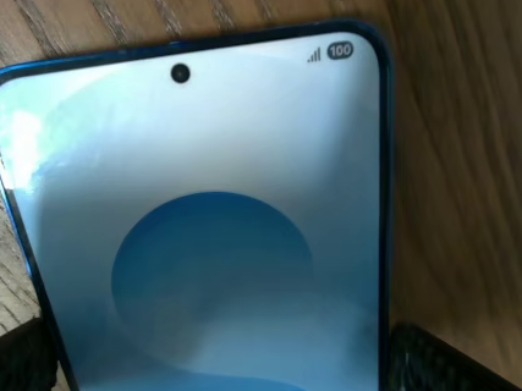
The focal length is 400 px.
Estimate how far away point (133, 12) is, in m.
0.075
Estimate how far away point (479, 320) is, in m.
0.105
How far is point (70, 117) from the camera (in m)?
0.077
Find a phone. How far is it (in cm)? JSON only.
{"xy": [190, 154], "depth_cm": 8.0}
